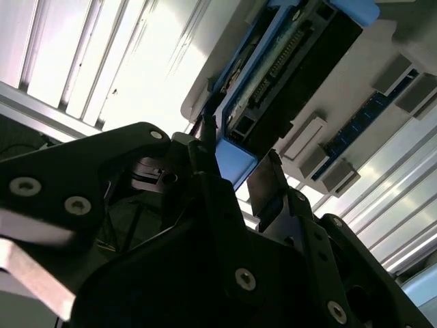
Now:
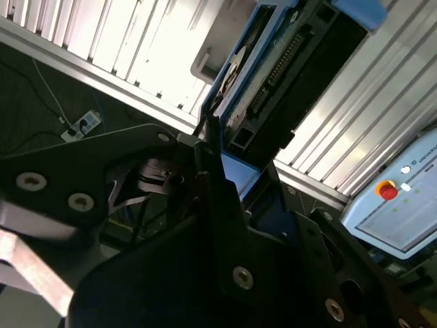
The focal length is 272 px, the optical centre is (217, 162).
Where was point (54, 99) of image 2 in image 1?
hidden
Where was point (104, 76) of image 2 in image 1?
[48, 114]
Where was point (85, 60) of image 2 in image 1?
[16, 88]
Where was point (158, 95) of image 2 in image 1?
hidden
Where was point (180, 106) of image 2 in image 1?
hidden
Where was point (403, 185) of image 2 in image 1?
out of view
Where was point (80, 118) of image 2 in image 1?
hidden
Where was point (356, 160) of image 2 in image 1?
[413, 231]
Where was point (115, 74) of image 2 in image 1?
[64, 111]
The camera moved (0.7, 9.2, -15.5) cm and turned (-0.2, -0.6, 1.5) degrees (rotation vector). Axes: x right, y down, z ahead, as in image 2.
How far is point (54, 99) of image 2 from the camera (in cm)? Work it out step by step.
Match in image 1: hidden, so can't triangulate
Depth by eye ≈ 129.2 cm
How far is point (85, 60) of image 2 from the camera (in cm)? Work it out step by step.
Match in image 1: (16, 88)
Lens distortion: small
Corrected for the turn = (16, 88) rotated by (0.2, 0.6, -1.5) degrees = (18, 93)
Disparity in x = 18 − 85 = -67 px
Pixels from centre = 18 − 217 = -199 px
Depth = (focal length × move right − pixels from centre × move ahead) / disparity = (272 × 0.7 − (-199) × (-15.5)) / (-67) = (190.4 − 3084.5) / (-67) = -2894.1 / (-67) = 43.2 cm
